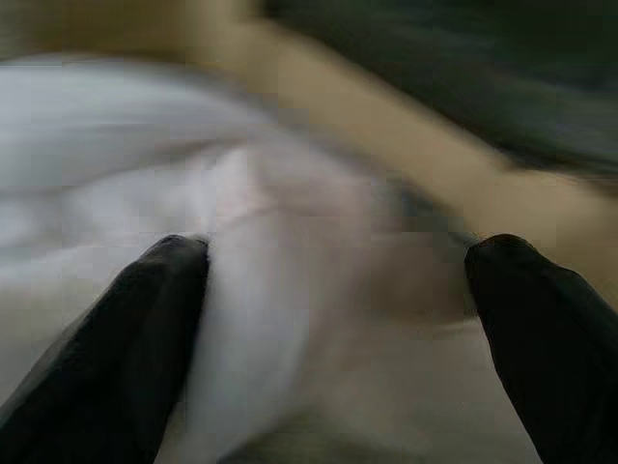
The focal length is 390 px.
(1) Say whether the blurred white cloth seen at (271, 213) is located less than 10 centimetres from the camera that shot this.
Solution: yes
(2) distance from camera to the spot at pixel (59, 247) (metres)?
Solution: approximately 0.094 metres
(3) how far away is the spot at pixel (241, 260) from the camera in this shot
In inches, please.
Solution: approximately 3.0 inches
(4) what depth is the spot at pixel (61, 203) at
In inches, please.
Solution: approximately 4.0 inches
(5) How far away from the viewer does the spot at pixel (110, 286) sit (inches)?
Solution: approximately 2.8 inches
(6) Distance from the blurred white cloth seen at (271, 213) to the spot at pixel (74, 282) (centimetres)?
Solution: approximately 4.8 centimetres
